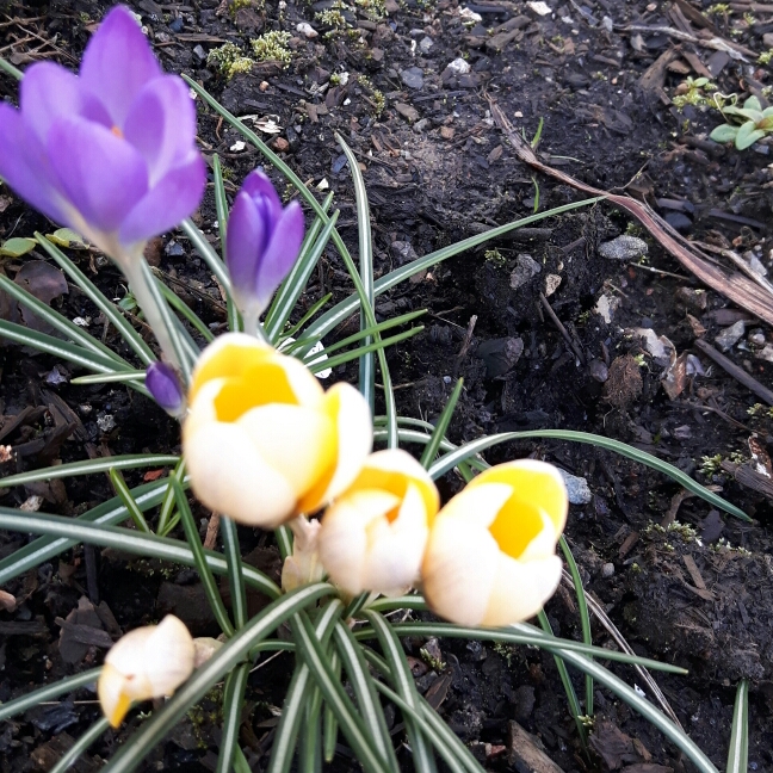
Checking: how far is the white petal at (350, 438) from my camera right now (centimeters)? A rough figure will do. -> 18 centimetres
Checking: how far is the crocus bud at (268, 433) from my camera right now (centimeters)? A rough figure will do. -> 17 centimetres
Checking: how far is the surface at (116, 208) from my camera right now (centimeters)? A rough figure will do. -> 19 centimetres
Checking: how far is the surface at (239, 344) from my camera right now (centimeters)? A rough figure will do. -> 18 centimetres
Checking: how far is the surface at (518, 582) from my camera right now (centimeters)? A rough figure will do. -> 19 centimetres
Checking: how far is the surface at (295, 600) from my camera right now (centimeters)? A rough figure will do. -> 23 centimetres
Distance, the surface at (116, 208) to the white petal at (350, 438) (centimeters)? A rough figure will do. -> 6 centimetres
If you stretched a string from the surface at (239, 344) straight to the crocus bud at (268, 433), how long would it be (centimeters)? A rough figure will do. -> 2 centimetres
